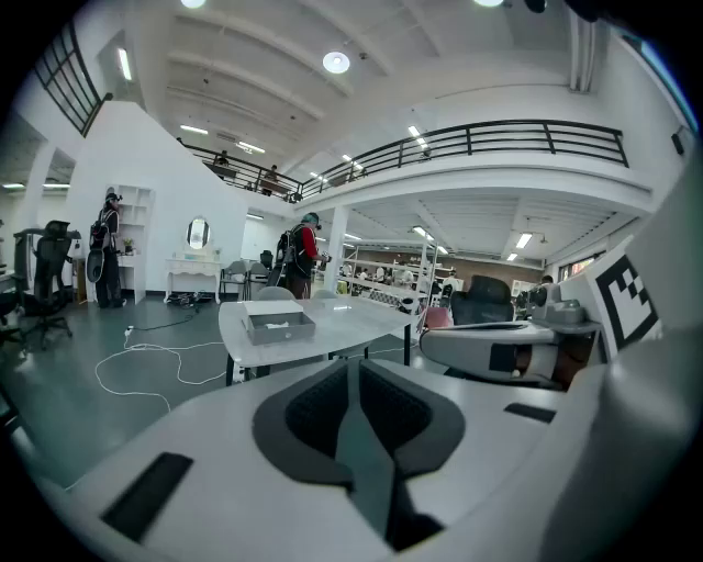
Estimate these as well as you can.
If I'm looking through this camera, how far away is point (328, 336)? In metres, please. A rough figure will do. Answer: I'd say 0.67 metres.
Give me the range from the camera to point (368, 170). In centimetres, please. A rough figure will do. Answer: The depth is 346 centimetres.
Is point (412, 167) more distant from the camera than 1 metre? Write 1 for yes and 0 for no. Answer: 1
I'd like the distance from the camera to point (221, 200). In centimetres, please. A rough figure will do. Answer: That's 254 centimetres.
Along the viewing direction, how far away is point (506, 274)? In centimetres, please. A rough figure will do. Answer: Estimated at 451 centimetres.
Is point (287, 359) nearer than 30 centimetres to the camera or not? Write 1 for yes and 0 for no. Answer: 0
